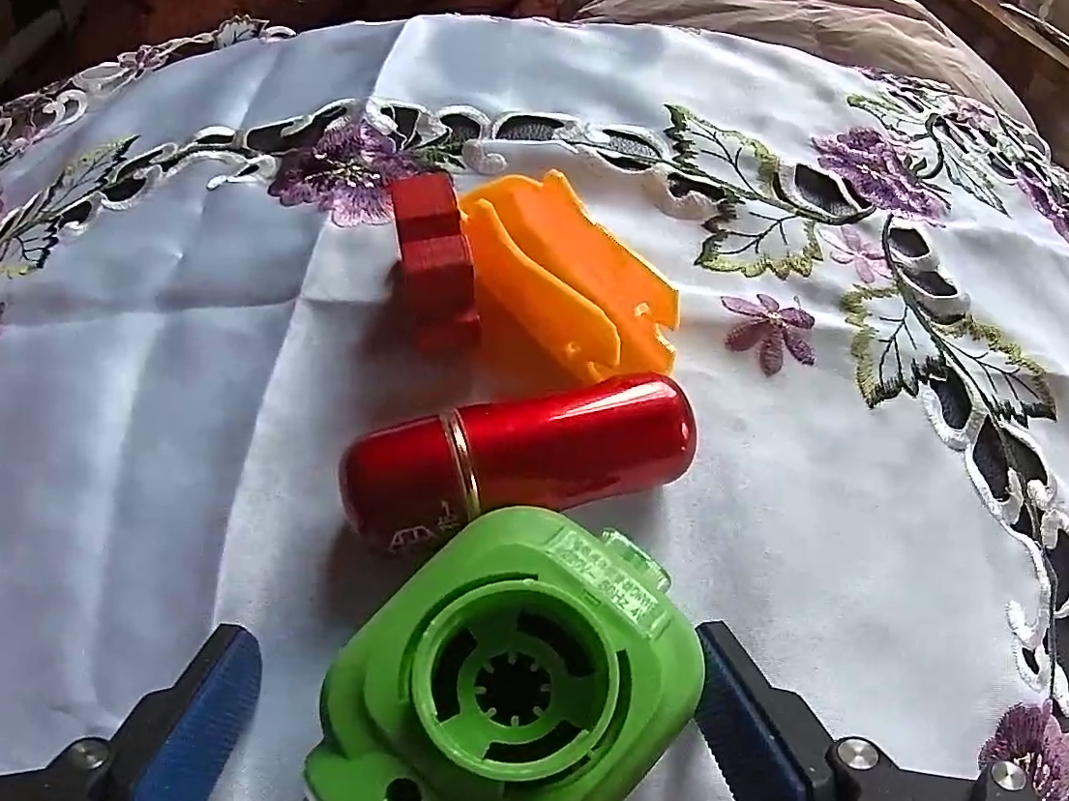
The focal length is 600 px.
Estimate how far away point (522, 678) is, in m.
0.078
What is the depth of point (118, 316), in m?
0.158
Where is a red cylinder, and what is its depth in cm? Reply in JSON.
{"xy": [416, 481], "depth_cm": 10.6}
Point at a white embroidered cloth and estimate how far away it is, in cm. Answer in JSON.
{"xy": [147, 337], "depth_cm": 15.3}
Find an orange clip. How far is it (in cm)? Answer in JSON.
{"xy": [599, 311], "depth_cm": 11.9}
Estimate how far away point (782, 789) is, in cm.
6.6
